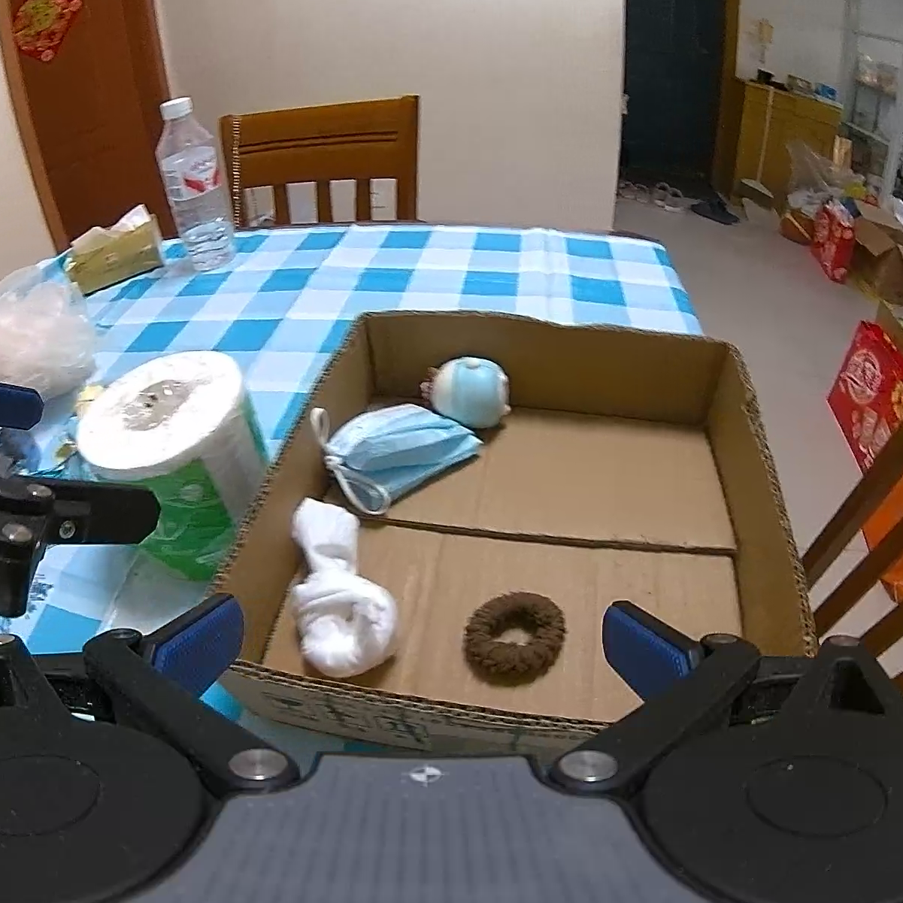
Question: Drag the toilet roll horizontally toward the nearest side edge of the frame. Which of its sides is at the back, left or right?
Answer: right

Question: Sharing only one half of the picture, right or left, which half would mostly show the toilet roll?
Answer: left

